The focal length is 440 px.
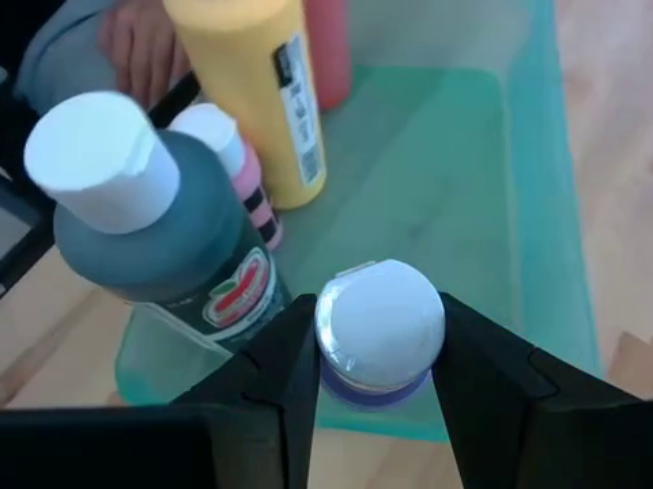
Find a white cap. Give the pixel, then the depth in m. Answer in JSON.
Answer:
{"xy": [381, 326], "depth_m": 0.090}

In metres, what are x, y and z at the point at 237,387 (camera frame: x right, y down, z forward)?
(-0.013, 0.020, 0.063)

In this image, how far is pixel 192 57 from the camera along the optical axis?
0.169 metres

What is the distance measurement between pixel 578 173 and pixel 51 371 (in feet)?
1.069

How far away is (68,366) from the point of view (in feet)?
0.805

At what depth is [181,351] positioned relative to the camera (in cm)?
24.3

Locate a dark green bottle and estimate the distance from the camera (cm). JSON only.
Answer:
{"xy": [166, 232], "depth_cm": 11.3}

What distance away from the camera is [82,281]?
0.265 m

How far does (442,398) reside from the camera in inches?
3.63

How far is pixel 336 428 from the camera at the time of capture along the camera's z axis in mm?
220

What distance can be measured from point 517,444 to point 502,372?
0.033ft

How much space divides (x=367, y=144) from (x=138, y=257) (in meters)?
0.202

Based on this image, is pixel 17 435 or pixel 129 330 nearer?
pixel 17 435

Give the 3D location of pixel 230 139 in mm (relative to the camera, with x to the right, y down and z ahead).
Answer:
(-37, -41, 175)

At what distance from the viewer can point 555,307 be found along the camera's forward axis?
0.234 meters

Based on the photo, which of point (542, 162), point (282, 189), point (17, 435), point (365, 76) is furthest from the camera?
point (365, 76)

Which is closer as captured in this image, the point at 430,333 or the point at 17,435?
the point at 17,435

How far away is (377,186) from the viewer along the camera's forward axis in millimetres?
274

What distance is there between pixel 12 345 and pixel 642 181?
14.93 inches
